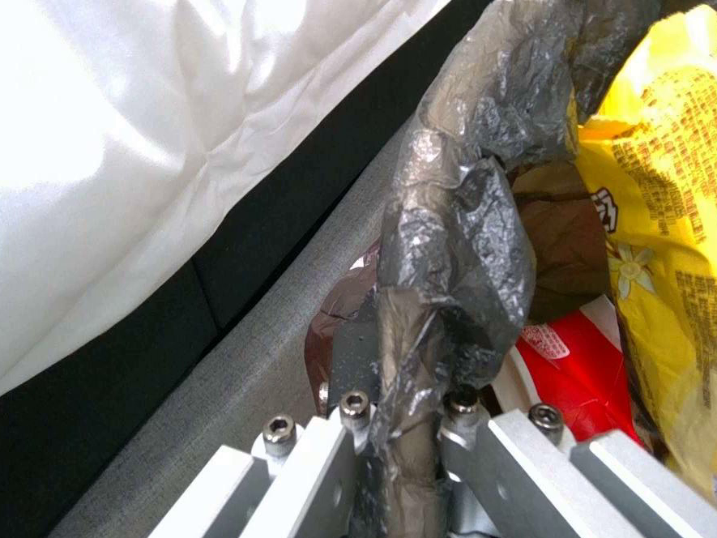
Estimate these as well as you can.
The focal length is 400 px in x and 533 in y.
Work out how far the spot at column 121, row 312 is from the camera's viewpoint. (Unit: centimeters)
25.9 cm
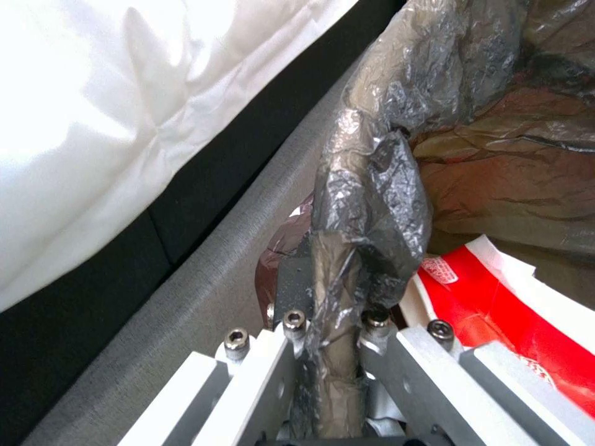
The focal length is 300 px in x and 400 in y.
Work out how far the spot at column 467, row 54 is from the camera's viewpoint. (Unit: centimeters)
13.0 cm
